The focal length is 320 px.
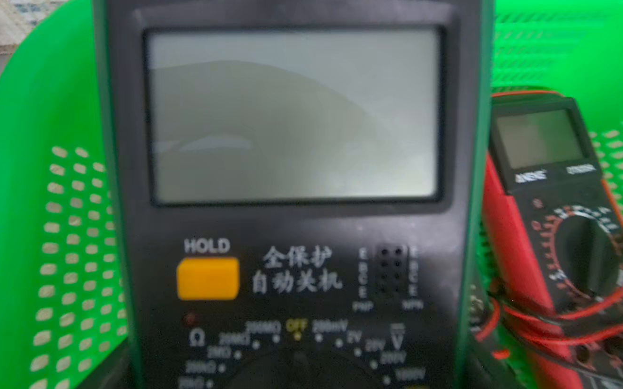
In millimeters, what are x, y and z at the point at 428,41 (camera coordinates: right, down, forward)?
(24, -30, 63)

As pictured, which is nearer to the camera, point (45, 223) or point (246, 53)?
point (246, 53)

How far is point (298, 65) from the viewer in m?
0.063

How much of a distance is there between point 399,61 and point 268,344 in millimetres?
62

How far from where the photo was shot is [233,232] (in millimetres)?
65

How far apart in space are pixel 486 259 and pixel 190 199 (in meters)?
0.205

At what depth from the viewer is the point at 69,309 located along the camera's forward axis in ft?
0.446

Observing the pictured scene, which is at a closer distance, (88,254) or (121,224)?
(121,224)

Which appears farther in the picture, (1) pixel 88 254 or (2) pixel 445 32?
(1) pixel 88 254

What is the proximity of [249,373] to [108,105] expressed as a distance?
0.059m

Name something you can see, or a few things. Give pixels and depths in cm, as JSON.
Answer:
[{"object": "green-cased multimeter", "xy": [289, 177], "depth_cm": 6.6}]

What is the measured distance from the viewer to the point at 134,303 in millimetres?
67

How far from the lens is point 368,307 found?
0.069 meters

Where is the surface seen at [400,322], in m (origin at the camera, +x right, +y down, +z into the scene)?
(0.019, 0.025, 0.070)

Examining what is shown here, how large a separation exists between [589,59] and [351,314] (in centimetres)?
22.4

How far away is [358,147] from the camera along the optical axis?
6.6cm

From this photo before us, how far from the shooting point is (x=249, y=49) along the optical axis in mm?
62

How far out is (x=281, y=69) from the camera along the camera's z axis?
63mm
